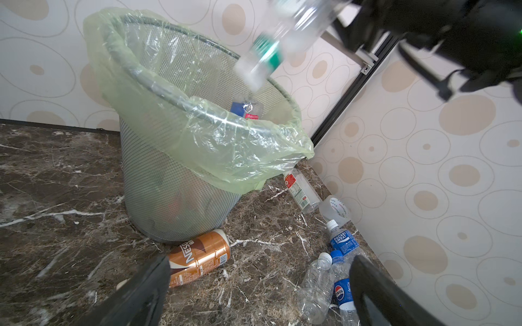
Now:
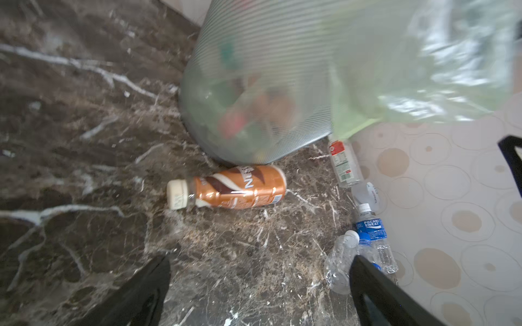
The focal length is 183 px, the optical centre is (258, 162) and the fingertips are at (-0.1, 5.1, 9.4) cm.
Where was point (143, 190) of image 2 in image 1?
[96, 301]
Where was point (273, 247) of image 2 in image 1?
[238, 303]
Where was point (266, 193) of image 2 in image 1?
[209, 259]
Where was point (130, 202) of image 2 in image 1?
[85, 317]
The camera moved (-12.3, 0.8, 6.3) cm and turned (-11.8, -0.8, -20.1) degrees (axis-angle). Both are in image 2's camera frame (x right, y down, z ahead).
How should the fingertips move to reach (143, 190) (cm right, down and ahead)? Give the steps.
Match in image 1: (96, 301)
Lens distortion: small
With the camera's turn undone = (96, 301) rotated by (11.8, 0.8, 20.1) degrees = (87, 194)
Disparity in x = 87 - 143 = -56 px
Pixels from centre = 87 - 258 = -171 px
Depth = (focal length * move right - pixels from centre * move ahead) / disparity = (183 * (-12.3) - (-171) * 6.3) / (-56) = (-2250.9 - (-1077.3)) / (-56) = -1173.6 / (-56) = 21.0 cm
Right of the camera ~ -13.4 cm
Down from the camera ~ 3.0 cm
Offset = (right, down, depth) - fingertips = (-13.4, 3.0, 21.0) - (-0.1, 5.1, 9.4) = (-13.3, -2.1, 11.6) cm
Between the fingers? no
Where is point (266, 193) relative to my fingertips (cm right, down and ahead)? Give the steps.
Match in image 1: (209, 259)
Lens distortion: small
With the camera's turn undone = (209, 259) rotated by (11.8, 0.8, 20.1) degrees = (193, 195)
Disparity in x = 193 - 266 = -73 px
Pixels from centre = 193 - 258 = -65 px
Depth = (focal length * move right - pixels from centre * move ahead) / disparity = (183 * (-12.3) - (-65) * 6.3) / (-73) = (-2250.9 - (-409.5)) / (-73) = -1841.4 / (-73) = 25.2 cm
Right of the camera ~ 1.0 cm
Down from the camera ~ 4.0 cm
Offset = (right, down, depth) - fingertips = (1.0, 4.0, 25.2) - (-0.1, 5.1, 9.4) = (1.1, -1.1, 15.8) cm
Between the fingers? no
